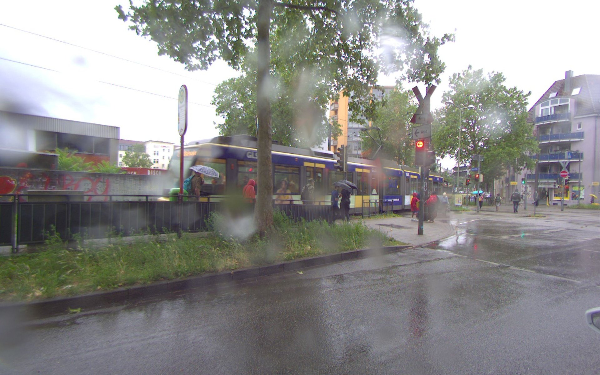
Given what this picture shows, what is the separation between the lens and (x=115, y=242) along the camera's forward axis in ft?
19.1

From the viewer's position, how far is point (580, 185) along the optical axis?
42.4 metres

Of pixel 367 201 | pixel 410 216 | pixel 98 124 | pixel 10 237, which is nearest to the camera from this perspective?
pixel 10 237

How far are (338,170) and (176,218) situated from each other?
8.73 meters

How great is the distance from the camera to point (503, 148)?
33.3m

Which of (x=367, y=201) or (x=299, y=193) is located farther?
(x=367, y=201)

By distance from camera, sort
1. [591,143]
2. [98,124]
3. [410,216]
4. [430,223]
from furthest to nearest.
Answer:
1. [591,143]
2. [98,124]
3. [410,216]
4. [430,223]

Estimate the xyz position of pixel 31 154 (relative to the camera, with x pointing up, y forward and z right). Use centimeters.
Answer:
(175, 1594, -1405)

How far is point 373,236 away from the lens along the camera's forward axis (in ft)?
28.4

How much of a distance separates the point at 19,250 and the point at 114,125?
18.0 meters

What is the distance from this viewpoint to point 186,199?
823 cm

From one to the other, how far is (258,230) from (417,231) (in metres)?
6.21

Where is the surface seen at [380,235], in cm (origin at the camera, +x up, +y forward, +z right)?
(-126, 885, 225)

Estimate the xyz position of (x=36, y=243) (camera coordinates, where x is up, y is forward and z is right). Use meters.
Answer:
(-0.94, 5.61, -4.85)

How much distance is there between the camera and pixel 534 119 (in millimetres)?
46601

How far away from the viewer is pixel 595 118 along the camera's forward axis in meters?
41.6

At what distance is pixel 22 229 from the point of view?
17.9ft

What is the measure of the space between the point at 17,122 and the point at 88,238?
57.8 ft

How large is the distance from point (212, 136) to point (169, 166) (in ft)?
6.12

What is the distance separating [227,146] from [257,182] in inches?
179

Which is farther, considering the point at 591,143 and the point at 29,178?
the point at 591,143

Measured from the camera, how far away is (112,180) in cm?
1608
